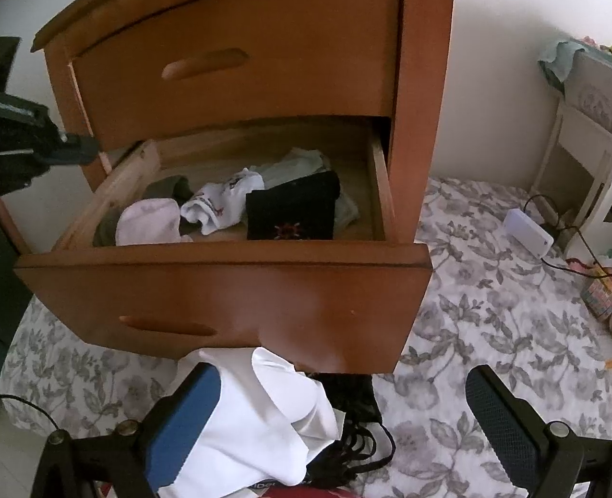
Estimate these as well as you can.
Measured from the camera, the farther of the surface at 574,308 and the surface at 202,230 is the surface at 574,308.
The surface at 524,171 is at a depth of 0.61 metres.
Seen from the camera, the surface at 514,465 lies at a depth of 0.05 metres.
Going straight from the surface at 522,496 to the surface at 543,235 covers 0.46 metres.
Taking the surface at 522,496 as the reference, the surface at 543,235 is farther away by 0.24 metres.
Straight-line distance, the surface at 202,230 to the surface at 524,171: 0.78 metres.
